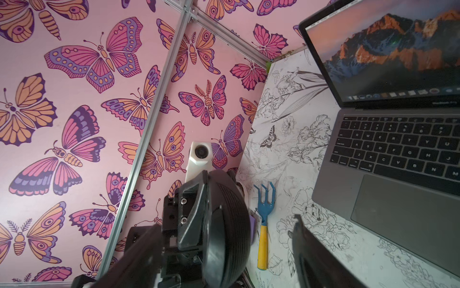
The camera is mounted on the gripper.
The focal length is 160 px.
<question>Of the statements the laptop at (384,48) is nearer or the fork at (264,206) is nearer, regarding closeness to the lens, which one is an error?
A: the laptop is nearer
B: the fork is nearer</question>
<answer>B</answer>
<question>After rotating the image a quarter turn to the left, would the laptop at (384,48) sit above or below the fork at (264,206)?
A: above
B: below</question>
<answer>A</answer>
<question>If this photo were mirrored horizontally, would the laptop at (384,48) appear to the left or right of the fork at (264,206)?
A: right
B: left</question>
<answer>B</answer>
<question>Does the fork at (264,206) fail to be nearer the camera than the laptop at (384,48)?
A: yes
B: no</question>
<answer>A</answer>
